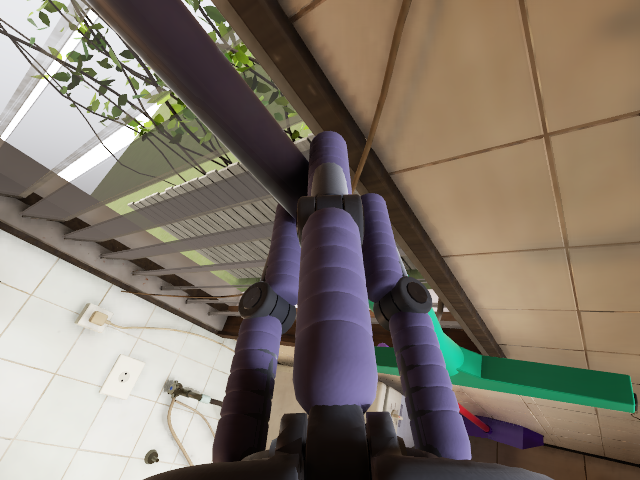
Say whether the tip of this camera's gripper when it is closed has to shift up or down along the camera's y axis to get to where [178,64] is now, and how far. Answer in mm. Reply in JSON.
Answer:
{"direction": "up", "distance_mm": 32}

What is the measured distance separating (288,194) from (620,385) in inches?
8.22

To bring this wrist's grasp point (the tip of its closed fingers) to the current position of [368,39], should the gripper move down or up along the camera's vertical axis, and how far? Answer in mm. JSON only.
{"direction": "up", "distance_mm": 115}

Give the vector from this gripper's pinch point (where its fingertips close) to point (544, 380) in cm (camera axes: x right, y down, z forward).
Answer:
(12.9, 9.7, 6.7)

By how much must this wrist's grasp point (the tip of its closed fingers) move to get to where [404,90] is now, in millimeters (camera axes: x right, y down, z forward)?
(56, -93, 105)

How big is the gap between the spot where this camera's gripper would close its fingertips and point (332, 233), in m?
0.062

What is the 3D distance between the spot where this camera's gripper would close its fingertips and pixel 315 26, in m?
0.150

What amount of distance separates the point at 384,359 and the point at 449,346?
0.231 feet

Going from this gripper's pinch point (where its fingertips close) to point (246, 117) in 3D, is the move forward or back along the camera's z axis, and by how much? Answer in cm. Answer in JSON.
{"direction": "back", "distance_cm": 3.4}

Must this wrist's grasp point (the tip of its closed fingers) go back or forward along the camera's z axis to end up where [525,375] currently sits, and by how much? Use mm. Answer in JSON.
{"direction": "forward", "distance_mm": 73}

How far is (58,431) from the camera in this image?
2.802ft

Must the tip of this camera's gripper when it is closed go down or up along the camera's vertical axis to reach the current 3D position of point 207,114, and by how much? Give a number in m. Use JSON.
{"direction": "up", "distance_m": 0.023}

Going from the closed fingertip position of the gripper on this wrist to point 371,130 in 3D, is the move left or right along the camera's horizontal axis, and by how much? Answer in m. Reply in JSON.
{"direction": "right", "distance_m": 0.034}

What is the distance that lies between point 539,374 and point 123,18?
254 millimetres

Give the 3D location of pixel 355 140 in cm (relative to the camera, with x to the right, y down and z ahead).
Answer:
(2.9, -8.1, 27.3)

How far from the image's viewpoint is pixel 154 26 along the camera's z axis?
3.16 inches

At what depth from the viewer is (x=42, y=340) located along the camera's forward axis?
2.781 ft

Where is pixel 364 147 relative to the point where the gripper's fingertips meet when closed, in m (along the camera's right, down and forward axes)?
(0.033, -0.064, 0.149)

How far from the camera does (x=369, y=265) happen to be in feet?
0.384

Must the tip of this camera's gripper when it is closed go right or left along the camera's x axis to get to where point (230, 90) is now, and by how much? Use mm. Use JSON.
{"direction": "left", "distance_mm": 29}
